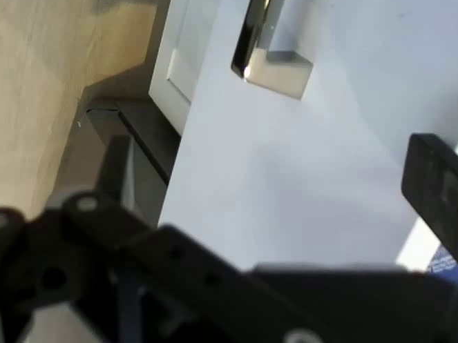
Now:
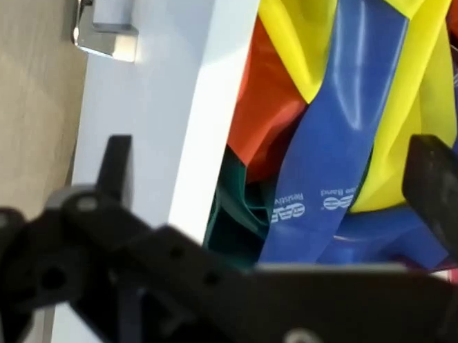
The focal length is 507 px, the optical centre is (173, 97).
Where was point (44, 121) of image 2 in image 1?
[42, 94]
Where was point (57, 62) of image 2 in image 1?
[59, 32]
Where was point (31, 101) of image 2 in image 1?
[29, 73]
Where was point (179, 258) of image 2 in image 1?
on the gripper
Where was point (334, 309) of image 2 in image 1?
on the gripper
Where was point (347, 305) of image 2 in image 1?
on the gripper
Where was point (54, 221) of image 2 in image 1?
on the gripper
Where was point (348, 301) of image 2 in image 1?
on the gripper
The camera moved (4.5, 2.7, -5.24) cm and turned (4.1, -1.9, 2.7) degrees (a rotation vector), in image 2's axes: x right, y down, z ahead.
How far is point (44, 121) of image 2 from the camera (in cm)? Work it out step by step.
Match in image 1: (42, 94)
Lens distortion: small
Corrected for the turn = (42, 94) rotated by (-4.1, 1.9, -2.7) degrees = (60, 136)
Parallax in x = 60 - 44 = 16 px
Pixels from centre = 60 - 173 = -113 px
Depth = (focal length × move right - pixels from centre × move ahead) / parallax = (507 × 4.5 - (-113) × (-5.24)) / 16 = (2281.5 - 592.12) / 16 = 1689.38 / 16 = 105.6 cm
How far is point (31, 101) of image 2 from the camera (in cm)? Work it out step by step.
Match in image 1: (29, 73)
Lens distortion: small
Corrected for the turn = (29, 73) rotated by (-4.1, 1.9, -2.7) degrees = (47, 116)
Parallax in x = 47 - 31 = 16 px
Pixels from centre = 47 - 173 = -126 px
Depth = (focal length × move right - pixels from centre × move ahead) / parallax = (507 × 4.5 - (-126) × (-5.24)) / 16 = (2281.5 - 660.24) / 16 = 1621.26 / 16 = 101.3 cm
